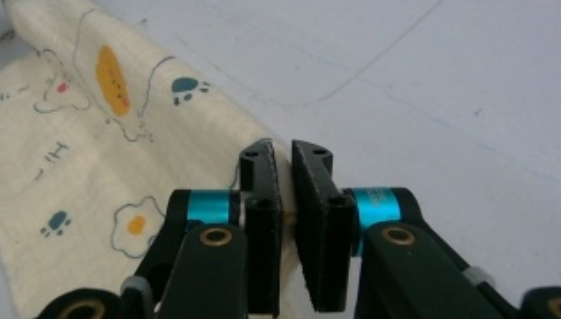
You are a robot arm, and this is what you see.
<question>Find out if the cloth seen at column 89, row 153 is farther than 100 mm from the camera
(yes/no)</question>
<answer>yes</answer>
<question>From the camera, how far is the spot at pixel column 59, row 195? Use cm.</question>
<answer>about 18.9 cm</answer>
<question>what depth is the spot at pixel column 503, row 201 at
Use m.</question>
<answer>about 0.141 m</answer>
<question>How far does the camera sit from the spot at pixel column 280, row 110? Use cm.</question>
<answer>about 19.0 cm</answer>
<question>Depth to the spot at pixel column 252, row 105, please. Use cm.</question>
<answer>about 19.7 cm</answer>
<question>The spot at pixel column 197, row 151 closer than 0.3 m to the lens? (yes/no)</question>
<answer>yes</answer>
